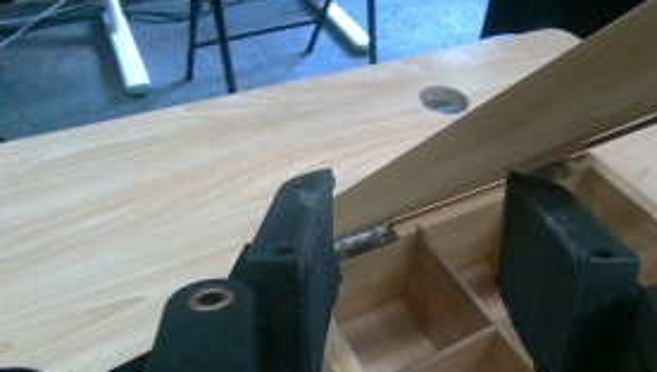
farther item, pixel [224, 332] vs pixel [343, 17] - pixel [343, 17]
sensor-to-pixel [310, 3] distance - 79.5 inches
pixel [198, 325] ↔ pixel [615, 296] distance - 2.3 inches
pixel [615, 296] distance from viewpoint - 2.8 inches
